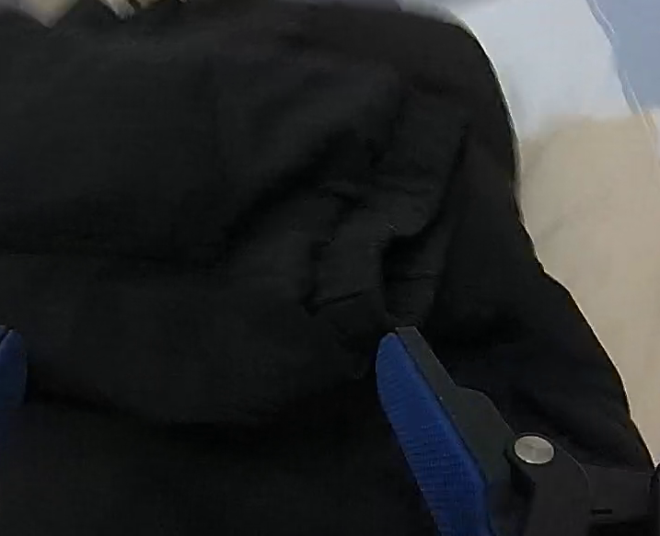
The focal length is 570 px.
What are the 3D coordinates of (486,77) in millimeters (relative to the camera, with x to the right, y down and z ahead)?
(87, -96, 281)

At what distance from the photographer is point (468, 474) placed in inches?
3.07

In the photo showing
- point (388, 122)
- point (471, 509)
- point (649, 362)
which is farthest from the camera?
point (649, 362)

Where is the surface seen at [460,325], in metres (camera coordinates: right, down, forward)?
(0.052, 0.023, 0.218)

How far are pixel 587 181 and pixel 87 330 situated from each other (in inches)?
11.33

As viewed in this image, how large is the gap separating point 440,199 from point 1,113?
17.7 centimetres

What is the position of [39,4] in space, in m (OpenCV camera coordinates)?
(-0.351, -0.326, 0.576)

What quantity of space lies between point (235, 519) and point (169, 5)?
38.1 centimetres

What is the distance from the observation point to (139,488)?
17.9 centimetres

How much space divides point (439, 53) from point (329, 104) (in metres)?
0.11

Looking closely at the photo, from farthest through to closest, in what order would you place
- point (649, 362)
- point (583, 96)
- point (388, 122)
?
point (583, 96), point (649, 362), point (388, 122)

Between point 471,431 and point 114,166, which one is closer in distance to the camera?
point 471,431

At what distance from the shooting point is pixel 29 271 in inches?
7.54

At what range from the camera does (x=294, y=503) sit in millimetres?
186

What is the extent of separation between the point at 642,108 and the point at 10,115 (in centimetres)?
39.0

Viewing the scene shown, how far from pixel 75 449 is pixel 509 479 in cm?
16.2

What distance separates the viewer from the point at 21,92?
19.5cm

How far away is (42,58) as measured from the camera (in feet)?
0.67

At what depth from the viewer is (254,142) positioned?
0.19 metres

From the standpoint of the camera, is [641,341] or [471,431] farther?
[641,341]

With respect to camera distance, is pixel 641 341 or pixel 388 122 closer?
pixel 388 122

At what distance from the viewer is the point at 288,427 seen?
7.94 inches

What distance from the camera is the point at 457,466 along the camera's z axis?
8.1 cm
